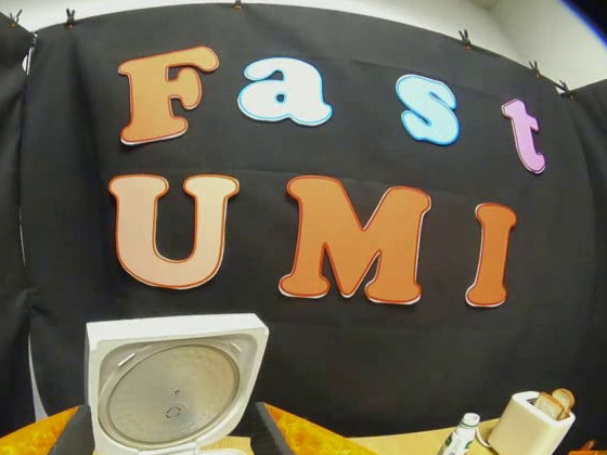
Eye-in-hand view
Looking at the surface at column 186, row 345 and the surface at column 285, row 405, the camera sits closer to the surface at column 186, row 345.
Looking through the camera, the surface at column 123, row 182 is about 768 mm away.
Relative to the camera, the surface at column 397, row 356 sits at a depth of 800 mm.
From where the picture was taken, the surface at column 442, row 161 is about 861 mm away.
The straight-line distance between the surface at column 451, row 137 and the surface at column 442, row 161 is 98 mm.
